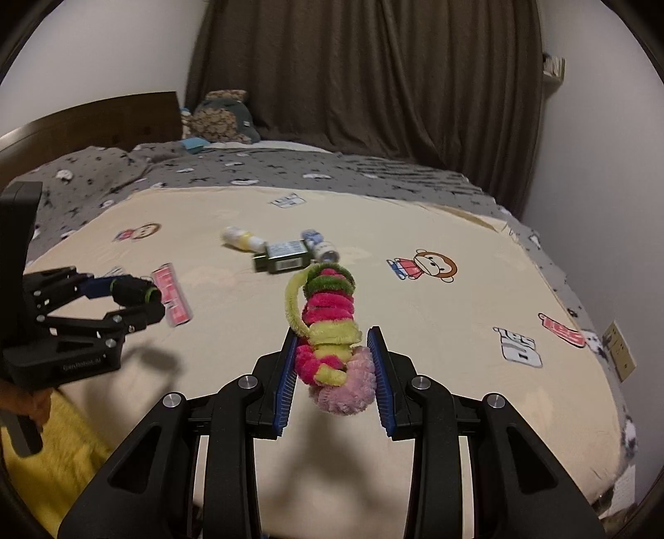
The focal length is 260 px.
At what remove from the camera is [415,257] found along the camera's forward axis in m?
0.407

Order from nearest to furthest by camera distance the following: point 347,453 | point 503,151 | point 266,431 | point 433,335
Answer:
point 266,431, point 347,453, point 433,335, point 503,151

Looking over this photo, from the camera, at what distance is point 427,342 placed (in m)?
0.257

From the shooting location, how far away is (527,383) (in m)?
0.197

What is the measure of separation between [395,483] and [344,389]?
131 mm

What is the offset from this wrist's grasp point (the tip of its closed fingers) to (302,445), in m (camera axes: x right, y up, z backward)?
(-0.023, -0.096, -0.035)

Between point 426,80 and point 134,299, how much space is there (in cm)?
174.3

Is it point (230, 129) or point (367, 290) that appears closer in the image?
point (367, 290)

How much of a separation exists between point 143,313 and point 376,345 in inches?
6.52

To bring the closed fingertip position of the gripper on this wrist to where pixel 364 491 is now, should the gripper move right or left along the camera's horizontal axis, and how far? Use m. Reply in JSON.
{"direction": "right", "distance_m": 0.022}

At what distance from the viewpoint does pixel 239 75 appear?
1.341 metres

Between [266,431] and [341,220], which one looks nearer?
[266,431]

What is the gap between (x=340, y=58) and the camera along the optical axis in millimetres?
1150

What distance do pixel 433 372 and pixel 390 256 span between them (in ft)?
0.718

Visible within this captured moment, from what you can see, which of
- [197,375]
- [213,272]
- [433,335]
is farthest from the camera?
[213,272]

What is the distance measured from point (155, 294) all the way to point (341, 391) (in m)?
0.163

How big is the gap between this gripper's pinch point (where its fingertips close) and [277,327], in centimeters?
15.0

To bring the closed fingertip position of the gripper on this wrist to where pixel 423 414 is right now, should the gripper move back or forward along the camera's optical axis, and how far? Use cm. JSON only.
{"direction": "back", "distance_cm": 6.6}

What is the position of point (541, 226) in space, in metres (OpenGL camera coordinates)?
(1.368, 0.303, -1.235)

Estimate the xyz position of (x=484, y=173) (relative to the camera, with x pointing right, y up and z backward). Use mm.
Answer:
(998, 646, -1362)

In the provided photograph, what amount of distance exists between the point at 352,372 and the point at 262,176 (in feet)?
2.564

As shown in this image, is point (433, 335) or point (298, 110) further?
point (298, 110)

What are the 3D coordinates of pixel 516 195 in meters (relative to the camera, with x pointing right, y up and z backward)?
(1.257, 0.526, -1.353)

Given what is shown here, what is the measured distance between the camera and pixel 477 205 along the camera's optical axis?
0.658 meters

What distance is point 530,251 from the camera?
0.465m

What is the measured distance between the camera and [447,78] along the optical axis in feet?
3.666

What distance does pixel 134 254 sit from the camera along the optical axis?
1.193 feet
